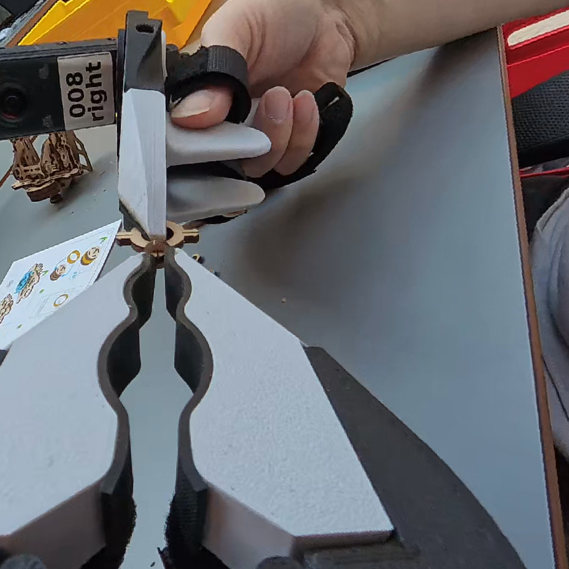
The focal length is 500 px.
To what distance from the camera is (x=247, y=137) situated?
198 mm

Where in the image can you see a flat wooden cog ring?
(180, 236)

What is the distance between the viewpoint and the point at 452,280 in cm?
21.3

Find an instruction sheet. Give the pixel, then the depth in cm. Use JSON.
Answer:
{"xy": [44, 296], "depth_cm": 35.8}

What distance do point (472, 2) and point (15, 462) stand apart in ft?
1.028

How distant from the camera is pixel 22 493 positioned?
0.202 ft

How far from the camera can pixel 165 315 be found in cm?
27.5

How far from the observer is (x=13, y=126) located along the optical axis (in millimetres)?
246

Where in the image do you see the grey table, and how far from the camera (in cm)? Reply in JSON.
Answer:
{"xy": [374, 282], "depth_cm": 22.8}

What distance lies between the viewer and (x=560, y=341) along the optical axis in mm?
257

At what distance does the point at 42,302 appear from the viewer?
35.2cm

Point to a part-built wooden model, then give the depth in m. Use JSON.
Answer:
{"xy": [47, 163], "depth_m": 0.438}

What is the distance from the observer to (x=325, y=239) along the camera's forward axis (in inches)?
10.23

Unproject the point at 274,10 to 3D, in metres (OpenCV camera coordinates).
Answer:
(-0.008, -0.125, 0.238)

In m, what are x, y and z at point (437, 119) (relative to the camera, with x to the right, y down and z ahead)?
(0.071, -0.083, 0.283)
